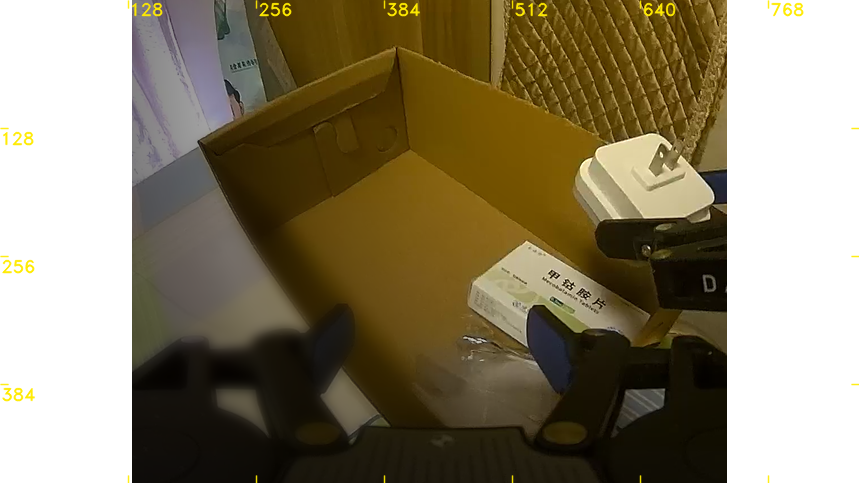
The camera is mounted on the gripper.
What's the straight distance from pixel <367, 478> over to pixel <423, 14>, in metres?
0.770 meters.

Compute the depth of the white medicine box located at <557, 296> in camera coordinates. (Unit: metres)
0.297 meters.

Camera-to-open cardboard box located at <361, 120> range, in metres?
0.401 meters.

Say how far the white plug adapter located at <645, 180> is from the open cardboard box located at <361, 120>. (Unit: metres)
0.292 meters.

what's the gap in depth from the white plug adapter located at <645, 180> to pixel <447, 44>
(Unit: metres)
0.588 meters.

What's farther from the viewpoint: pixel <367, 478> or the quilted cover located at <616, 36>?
The quilted cover located at <616, 36>.

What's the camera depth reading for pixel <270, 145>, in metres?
0.347 meters.

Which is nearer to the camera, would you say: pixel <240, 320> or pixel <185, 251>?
Pixel <240, 320>.

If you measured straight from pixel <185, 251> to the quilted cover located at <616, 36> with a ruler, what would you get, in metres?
0.670 meters.

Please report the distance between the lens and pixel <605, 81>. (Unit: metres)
0.621 meters.

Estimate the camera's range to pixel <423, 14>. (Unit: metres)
0.683 meters.

